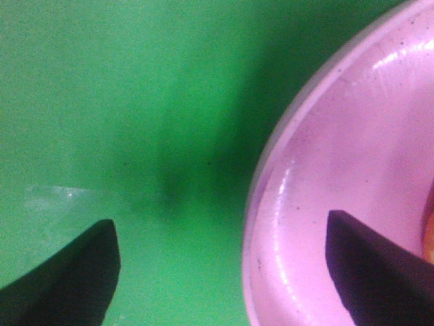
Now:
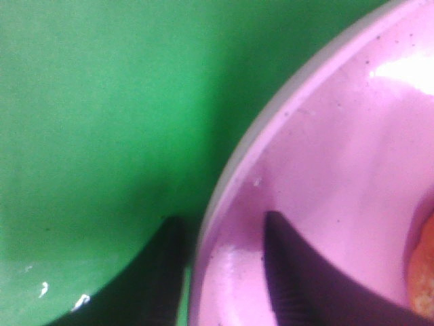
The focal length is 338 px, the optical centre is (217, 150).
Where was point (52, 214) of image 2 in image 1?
[139, 154]
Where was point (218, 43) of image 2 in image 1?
[278, 25]
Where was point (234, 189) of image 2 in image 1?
[282, 143]
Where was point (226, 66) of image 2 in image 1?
[283, 44]
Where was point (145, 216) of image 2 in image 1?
[207, 163]
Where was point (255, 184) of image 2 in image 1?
[299, 141]
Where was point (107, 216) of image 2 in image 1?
[179, 160]
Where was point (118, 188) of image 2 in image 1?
[190, 137]
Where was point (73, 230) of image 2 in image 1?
[152, 168]
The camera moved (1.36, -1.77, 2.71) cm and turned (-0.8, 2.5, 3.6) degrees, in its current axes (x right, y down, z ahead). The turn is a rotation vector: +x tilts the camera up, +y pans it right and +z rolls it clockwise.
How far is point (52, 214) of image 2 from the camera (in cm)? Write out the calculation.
In image 1: (139, 154)
Lens distortion: small
With the camera's turn undone = (139, 154) rotated by (0.8, -2.5, -3.6) degrees = (124, 155)
Shift in x = 124 − 52 = 72 px
Pixels from centre = 124 − 217 = -93 px
Depth = (focal length × move right − pixels from centre × move ahead) / shift = (338 × 1.36 − (-93) × 2.71) / 72 = (459.68 − (-252.03)) / 72 = 711.71 / 72 = 9.9 cm
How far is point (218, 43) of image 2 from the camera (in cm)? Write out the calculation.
In image 1: (278, 25)
Lens distortion: small
With the camera's turn undone = (278, 25) rotated by (0.8, -2.5, -3.6) degrees = (255, 17)
Shift in x = 255 − 218 = 37 px
Pixels from centre = 255 − 217 = 38 px
Depth = (focal length × move right − pixels from centre × move ahead) / shift = (338 × 1.36 − 38 × 2.71) / 37 = (459.68 − 102.98) / 37 = 356.7 / 37 = 9.6 cm
